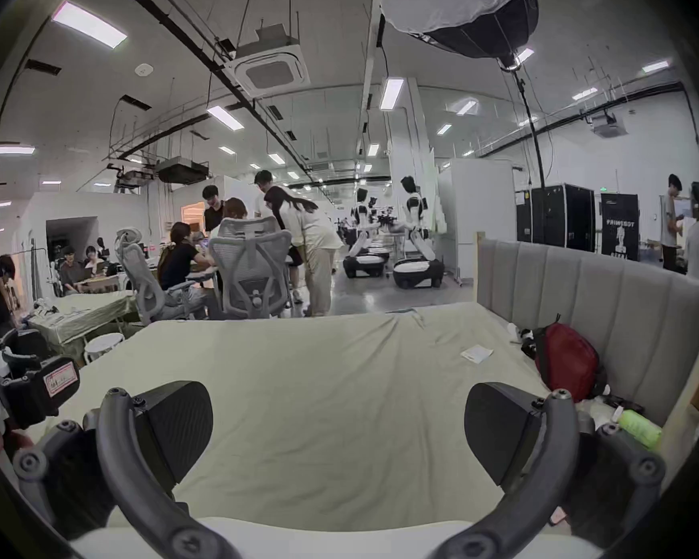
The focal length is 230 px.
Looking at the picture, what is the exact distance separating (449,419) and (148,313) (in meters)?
2.012

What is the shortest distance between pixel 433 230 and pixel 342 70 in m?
4.536

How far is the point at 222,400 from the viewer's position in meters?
0.546

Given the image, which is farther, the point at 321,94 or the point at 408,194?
the point at 321,94

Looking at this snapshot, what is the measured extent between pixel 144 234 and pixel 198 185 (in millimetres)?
2451

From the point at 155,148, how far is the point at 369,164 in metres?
7.223

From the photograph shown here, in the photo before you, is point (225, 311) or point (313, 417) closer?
point (313, 417)

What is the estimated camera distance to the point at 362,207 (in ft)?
12.174

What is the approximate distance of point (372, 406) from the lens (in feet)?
1.758

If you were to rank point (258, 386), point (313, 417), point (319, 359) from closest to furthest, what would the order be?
point (313, 417)
point (258, 386)
point (319, 359)

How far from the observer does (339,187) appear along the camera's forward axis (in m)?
7.405

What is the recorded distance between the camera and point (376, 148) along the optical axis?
6299mm

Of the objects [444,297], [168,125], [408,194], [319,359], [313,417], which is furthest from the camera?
[168,125]

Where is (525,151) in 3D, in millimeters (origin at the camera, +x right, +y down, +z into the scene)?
(5536, -3893, 4976)

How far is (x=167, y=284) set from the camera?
1.567m

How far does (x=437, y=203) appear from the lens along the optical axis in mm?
3500

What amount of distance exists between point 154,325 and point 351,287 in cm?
264.3

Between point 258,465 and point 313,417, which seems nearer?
point 258,465

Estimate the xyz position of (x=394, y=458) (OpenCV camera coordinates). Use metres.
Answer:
(0.095, 0.368, 0.373)

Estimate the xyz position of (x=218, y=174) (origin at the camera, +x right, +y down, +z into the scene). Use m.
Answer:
(-4.406, -3.518, 6.321)

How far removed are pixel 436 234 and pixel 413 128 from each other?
358.0 cm

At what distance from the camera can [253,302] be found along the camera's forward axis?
1.319 meters

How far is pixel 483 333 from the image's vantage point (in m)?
0.800
